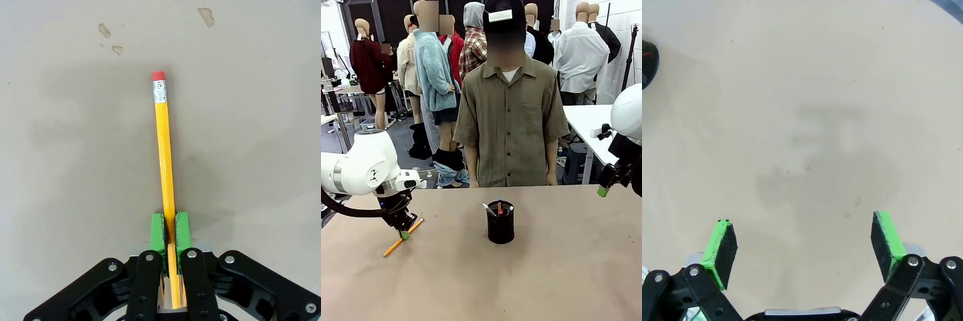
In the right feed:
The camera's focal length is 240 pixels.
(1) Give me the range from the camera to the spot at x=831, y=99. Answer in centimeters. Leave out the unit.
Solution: 28.8
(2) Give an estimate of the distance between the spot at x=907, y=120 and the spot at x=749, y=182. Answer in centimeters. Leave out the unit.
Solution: 21.8
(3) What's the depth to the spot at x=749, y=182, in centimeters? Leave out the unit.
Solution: 30.3
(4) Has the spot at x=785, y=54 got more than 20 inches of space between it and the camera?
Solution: no
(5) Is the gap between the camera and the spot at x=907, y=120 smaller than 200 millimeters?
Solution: no
